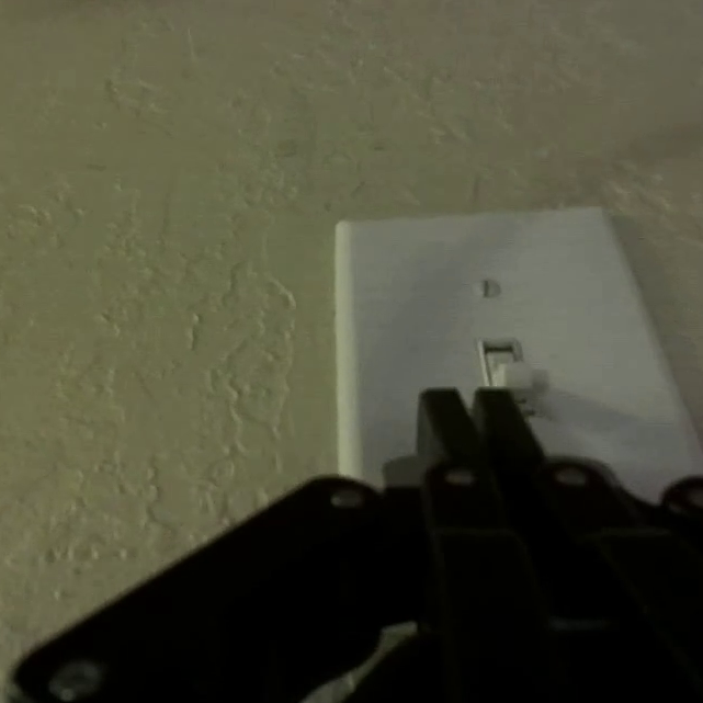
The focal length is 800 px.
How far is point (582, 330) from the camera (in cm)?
20.7
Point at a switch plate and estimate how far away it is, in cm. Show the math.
Position in the image: (460, 329)
Edge pixels: (336, 355), (663, 351)
Size in the image = sqrt((663 - 336)^2 + (355 - 351)^2) = 327 px
Actual size: about 8.2 cm
Depth = focal length * actual size / size in the image = 800 * 8.2 / 327 = 20.1 cm
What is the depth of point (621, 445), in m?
0.184
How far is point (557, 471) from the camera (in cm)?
12.9
